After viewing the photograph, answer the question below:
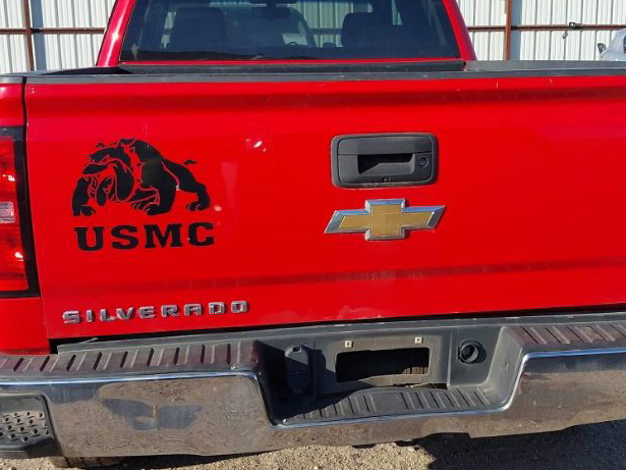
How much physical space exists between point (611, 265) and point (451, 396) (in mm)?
675

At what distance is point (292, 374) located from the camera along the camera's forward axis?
7.86 feet

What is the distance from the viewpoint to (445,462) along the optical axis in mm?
3160

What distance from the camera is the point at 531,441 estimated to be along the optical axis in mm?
3292

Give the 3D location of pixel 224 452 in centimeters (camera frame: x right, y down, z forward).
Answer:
(-27, 65, 233)

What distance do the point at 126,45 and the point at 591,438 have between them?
285 cm

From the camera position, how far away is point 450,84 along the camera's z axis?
88.1 inches

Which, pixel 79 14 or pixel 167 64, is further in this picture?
pixel 79 14

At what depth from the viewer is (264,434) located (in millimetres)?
2285

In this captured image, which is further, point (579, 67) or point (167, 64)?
point (167, 64)

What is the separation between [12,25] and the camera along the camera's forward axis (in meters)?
17.8

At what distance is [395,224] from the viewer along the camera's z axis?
2.28 meters

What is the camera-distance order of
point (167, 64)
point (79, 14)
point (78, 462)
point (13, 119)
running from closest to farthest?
point (13, 119)
point (78, 462)
point (167, 64)
point (79, 14)

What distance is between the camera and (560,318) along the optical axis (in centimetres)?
244

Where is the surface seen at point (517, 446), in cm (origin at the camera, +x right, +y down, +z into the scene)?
(89, 91, 326)

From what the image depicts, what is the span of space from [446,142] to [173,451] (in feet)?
4.13

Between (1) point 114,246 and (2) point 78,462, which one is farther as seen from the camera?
(2) point 78,462

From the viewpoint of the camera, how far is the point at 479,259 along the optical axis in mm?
2362

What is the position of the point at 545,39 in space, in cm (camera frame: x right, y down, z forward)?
(579, -488, 1820)

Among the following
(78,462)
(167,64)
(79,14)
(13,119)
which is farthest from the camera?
(79,14)

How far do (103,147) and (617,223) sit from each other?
160cm

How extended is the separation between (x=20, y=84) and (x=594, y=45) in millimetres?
18439

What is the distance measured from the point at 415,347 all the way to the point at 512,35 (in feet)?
56.2
